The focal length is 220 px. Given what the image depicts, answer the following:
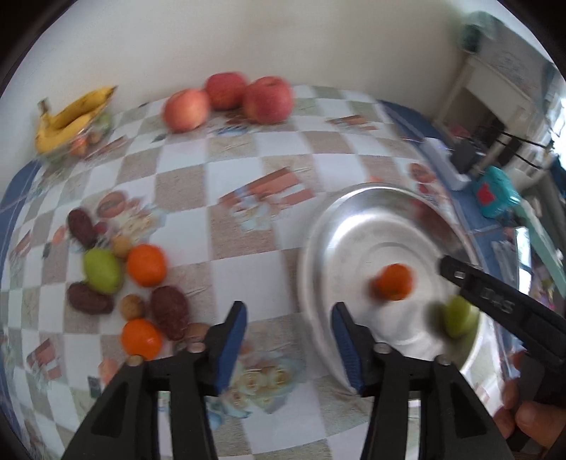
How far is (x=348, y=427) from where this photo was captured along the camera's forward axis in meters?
0.141

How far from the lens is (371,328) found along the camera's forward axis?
18.5cm

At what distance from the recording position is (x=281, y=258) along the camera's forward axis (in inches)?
8.04

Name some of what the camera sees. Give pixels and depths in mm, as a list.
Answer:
- steel bowl (357,233): 226 mm
- green fruit (458,315): 171 mm

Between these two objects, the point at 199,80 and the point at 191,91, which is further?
the point at 199,80

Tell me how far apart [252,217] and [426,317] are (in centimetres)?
21.9

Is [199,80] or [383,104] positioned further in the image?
[383,104]

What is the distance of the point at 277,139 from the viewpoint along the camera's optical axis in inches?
10.62

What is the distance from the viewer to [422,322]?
193mm

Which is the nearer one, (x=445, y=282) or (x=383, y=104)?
(x=445, y=282)

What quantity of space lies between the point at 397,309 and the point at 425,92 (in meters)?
0.596

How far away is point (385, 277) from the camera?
188 mm

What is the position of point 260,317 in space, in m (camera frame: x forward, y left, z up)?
(0.179, 0.023, -0.058)

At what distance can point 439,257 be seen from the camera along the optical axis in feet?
0.748

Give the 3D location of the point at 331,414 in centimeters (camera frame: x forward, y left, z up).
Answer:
(14.6, -3.9, -14.4)

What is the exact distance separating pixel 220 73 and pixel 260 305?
1.175ft

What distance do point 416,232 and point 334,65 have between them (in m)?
0.389

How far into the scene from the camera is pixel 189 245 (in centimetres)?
19.7
